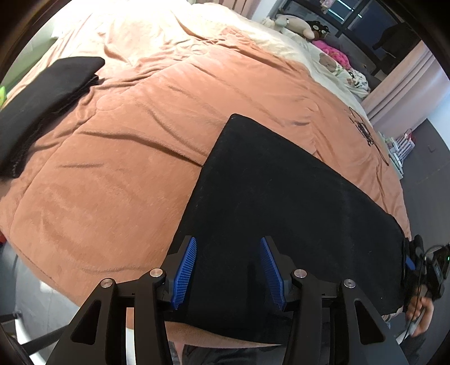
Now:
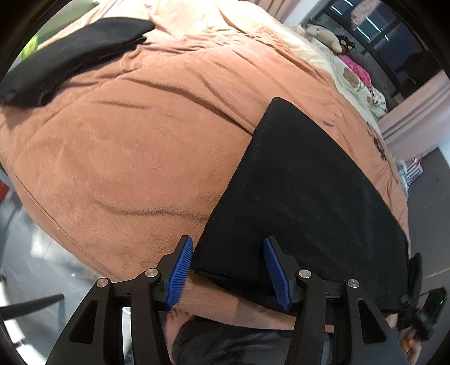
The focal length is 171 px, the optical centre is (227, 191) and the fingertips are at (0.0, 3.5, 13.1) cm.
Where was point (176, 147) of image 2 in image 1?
[129, 204]
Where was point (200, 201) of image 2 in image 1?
[153, 254]
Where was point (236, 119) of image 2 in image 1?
[186, 155]
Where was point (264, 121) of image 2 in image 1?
[217, 147]
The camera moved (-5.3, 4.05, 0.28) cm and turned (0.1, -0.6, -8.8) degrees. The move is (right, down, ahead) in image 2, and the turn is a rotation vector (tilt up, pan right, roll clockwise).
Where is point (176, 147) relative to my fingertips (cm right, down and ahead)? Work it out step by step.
In image 1: (129, 204)
Lens distortion: too large to triangulate
Depth by eye ~ 15.6 cm
Right of the camera ~ -4.9 cm
Down from the camera ~ -4.3 cm
Offset = (right, down, depth) - fingertips = (-4.9, -4.3, 15.6) - (0.0, 3.5, 13.1) = (-4.9, -7.8, 2.5) cm
If I closed now, would that point be between the fingertips? no
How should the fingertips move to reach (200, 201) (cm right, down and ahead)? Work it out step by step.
In image 1: (153, 254)
Lens distortion: too large to triangulate
Depth by eye ~ 14.4 cm
Right of the camera = (x - centre x) * depth / focal length = (200 - 227) * 14.4 / 171 = -2.3 cm
Down from the camera = (y - centre y) * depth / focal length = (201 - 191) * 14.4 / 171 = 0.8 cm
Offset = (right, down, depth) - fingertips = (-2.3, 0.8, 14.4) - (0.0, 3.5, 13.1) = (-2.3, -2.7, 1.3) cm
If I closed now, would that point be between the fingertips? no
